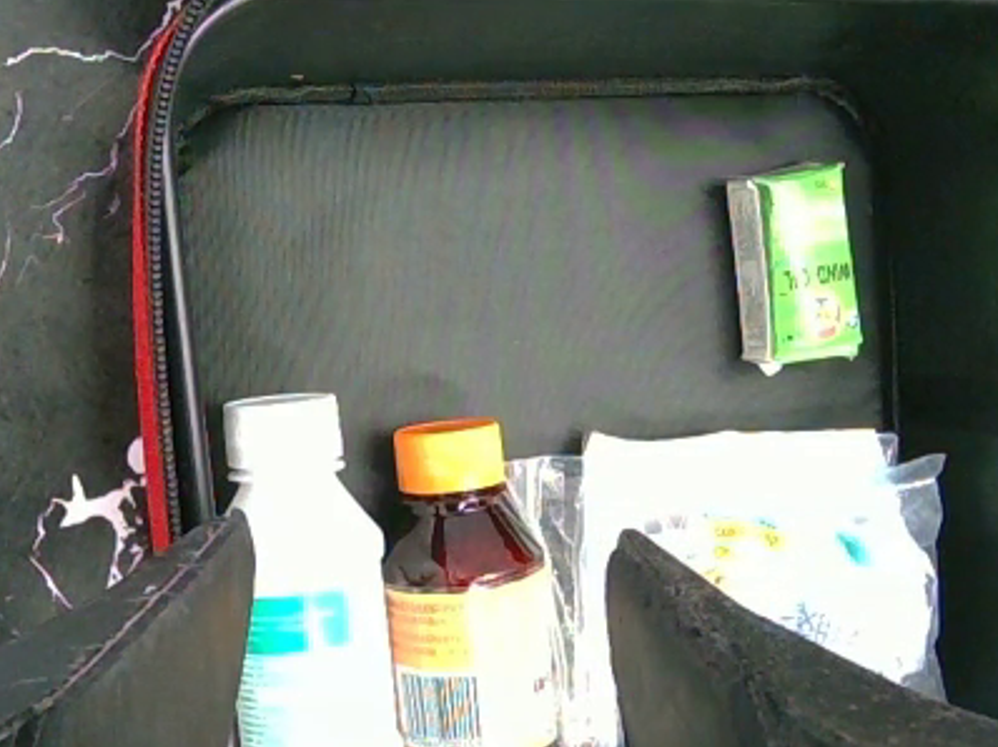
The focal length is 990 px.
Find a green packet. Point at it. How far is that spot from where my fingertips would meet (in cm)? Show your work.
Where the fingertips would meet: at (424, 548), depth: about 14.9 cm
Green packet: at (791, 229), depth: about 29.3 cm
Ahead = object depth - fingertip depth = 29.3 - 14.9 = 14.4 cm
Right of the fingertips: about 10.8 cm
Down from the fingertips: about -7.7 cm
Straight-line distance = sqrt(ahead^2 + right^2 + down^2) = sqrt(14.4^2 + 10.8^2 + (-7.7)^2) = 19.6 cm
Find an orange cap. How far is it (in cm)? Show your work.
Location: (445, 454)
Edges: (398, 462), (503, 452)
Span in the image = sqrt((503 - 398)^2 + (462 - 452)^2) = 105 px
Real span: about 2.8 cm
Distance = focal length * real span / span in the image = 990 * 2.8 / 105 = 26.4 cm
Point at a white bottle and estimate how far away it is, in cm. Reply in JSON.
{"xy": [317, 715], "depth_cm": 23.7}
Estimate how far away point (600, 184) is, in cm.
29.9
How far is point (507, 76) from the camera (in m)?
0.28
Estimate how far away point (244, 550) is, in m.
0.15
